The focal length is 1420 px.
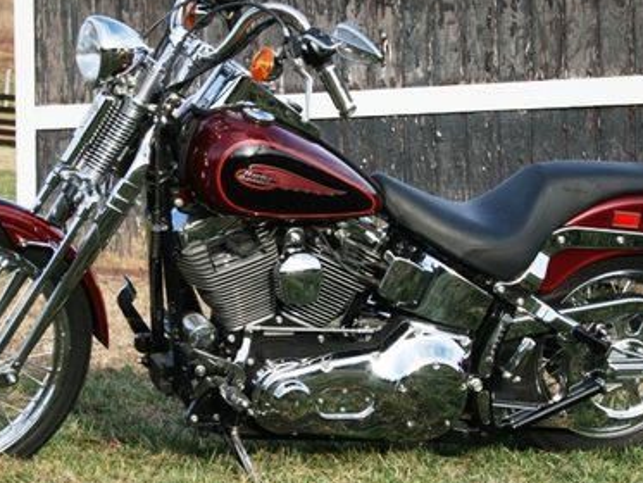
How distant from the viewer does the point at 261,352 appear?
13.8 feet

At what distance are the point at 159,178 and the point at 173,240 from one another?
19cm

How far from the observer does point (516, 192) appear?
4538mm

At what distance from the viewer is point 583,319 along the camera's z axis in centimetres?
453

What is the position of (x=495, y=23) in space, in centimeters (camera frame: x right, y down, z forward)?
(115, -143, 934)

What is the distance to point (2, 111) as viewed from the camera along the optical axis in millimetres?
26548

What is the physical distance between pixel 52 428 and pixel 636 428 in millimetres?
1883

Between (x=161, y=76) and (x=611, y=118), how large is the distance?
17.8 ft

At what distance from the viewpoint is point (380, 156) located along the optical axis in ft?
31.6

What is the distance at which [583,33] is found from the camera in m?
9.13

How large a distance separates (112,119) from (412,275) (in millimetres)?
1012

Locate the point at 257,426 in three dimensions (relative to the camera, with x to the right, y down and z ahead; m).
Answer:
(-0.19, 0.56, 4.25)

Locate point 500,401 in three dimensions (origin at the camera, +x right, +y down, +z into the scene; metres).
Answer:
(0.57, 0.50, 4.48)

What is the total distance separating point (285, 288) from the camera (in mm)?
4163

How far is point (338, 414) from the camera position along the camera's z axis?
13.9 ft

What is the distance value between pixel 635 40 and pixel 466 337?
5130 millimetres

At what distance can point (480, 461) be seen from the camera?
4.53 metres

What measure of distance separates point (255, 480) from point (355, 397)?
39 centimetres
